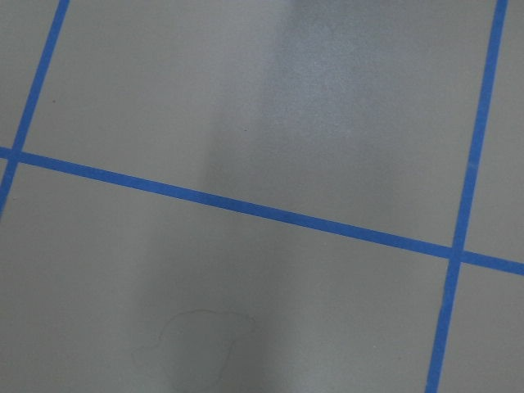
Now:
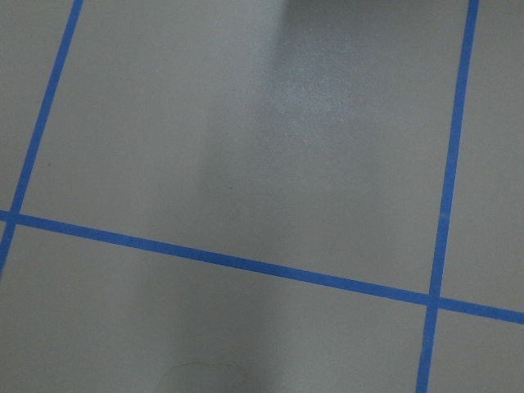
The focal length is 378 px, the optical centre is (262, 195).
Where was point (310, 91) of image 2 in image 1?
[332, 29]
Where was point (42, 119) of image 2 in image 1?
[47, 53]
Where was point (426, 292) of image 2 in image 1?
[449, 245]
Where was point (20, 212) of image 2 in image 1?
[23, 150]
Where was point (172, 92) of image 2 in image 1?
[184, 27]
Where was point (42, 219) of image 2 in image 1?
[45, 158]
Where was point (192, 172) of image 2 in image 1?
[204, 112]
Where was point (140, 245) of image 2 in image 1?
[147, 187]
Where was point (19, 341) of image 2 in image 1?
[20, 282]
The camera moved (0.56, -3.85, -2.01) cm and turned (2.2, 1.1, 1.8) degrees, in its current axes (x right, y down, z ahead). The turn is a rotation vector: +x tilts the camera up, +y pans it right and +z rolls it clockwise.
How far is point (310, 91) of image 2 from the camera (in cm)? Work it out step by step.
Match in image 1: (332, 29)
Lens distortion: small
Corrected for the turn = (332, 29) rotated by (-2.2, -1.1, -1.8) degrees = (319, 45)
Disparity in y = 45 − 91 = -46 px
Pixels from centre = 45 − 195 = -150 px
Depth = (focal length × move down − pixels from centre × move ahead) ÷ disparity = (378 × (-3.85) − (-150) × (-2.01)) ÷ (-46) = (-1455.3 − 301.5) ÷ (-46) = -1756.8 ÷ (-46) = 38.2 cm
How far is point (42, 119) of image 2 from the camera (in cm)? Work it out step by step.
Match in image 1: (47, 53)
Lens distortion: small
Corrected for the turn = (47, 53) rotated by (-2.2, -1.1, -1.8) degrees = (36, 75)
Disparity in y = 75 − 119 = -44 px
Pixels from centre = 75 − 195 = -120 px
Depth = (focal length × move down − pixels from centre × move ahead) ÷ disparity = (378 × (-3.85) − (-120) × (-2.01)) ÷ (-44) = (-1455.3 − 241.2) ÷ (-44) = -1696.5 ÷ (-44) = 38.6 cm
